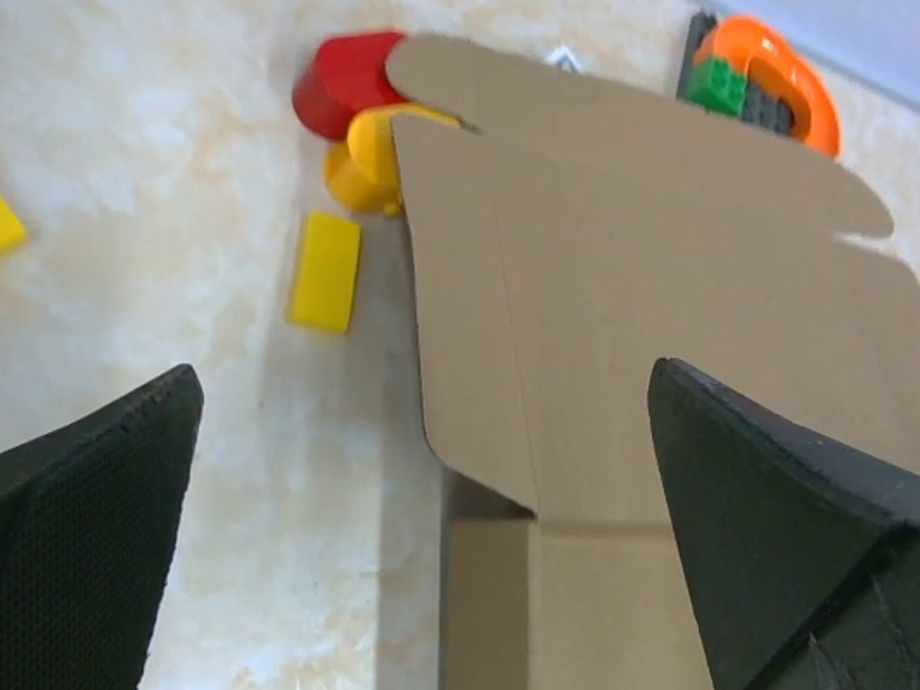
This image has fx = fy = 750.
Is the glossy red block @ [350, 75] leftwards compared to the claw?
Yes.
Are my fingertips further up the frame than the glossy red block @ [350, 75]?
No.
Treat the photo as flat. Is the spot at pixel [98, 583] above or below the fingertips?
Below.
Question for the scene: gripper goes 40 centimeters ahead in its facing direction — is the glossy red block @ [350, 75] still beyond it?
No.
